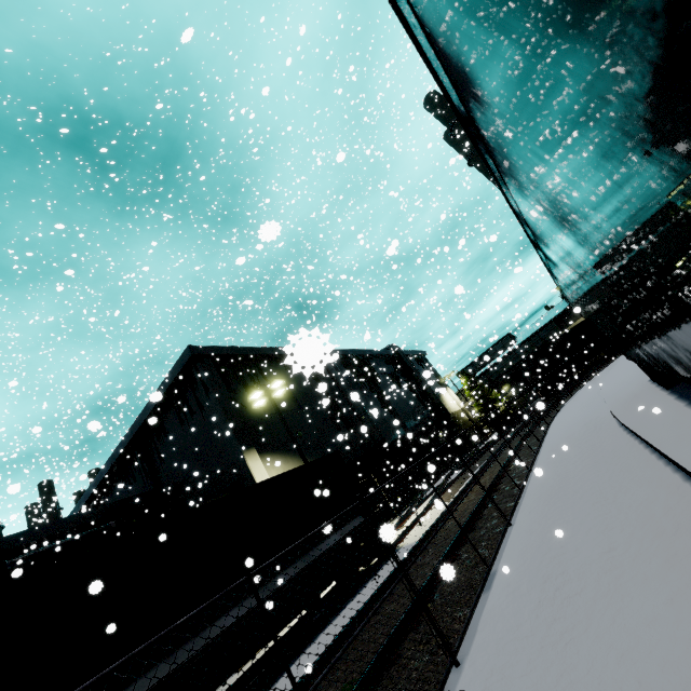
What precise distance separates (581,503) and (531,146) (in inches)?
288

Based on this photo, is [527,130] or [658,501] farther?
[658,501]

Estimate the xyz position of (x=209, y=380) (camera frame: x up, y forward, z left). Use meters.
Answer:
(-2.25, 22.12, 8.68)

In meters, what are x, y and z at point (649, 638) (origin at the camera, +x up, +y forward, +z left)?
(-2.78, 3.28, -2.88)

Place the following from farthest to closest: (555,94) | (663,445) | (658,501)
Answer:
(663,445) > (658,501) > (555,94)

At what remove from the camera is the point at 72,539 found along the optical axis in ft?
64.2

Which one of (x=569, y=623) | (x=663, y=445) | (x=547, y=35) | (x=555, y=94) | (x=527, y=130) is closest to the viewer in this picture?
(x=547, y=35)

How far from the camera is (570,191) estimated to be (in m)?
1.90

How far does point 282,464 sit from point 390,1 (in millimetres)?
22845

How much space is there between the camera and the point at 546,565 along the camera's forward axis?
5141mm

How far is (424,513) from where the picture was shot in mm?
15727

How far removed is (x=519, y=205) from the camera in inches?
141

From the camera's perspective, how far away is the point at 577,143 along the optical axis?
4.42 ft

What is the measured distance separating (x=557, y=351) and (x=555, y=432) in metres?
23.8

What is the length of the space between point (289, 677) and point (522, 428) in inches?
961

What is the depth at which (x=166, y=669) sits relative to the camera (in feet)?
20.7

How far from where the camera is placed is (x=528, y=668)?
148 inches

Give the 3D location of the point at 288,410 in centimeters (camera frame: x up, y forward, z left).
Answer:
(-492, 2600, 427)

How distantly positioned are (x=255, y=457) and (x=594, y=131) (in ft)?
70.7

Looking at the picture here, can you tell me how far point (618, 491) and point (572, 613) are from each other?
343cm

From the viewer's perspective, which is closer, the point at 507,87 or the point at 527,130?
the point at 507,87

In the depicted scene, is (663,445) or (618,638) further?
(663,445)

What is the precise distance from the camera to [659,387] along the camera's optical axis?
32.3 ft
